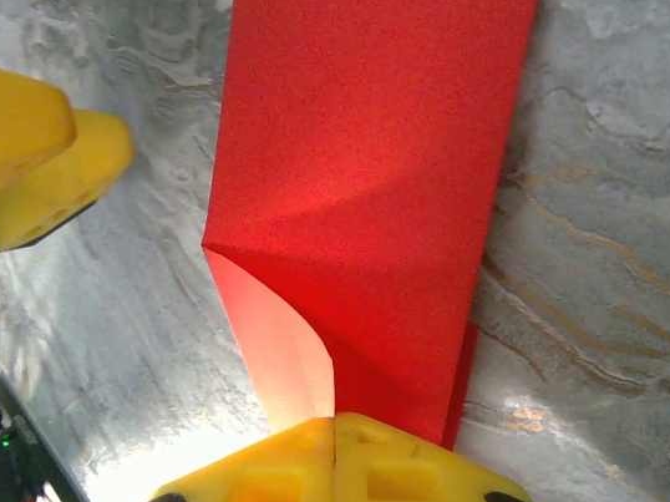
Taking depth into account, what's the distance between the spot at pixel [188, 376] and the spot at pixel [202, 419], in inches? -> 0.7 inches
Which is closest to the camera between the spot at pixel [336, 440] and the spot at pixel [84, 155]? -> The spot at pixel [336, 440]
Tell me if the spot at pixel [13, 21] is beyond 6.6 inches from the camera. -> Yes
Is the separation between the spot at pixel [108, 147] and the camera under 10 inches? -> Yes
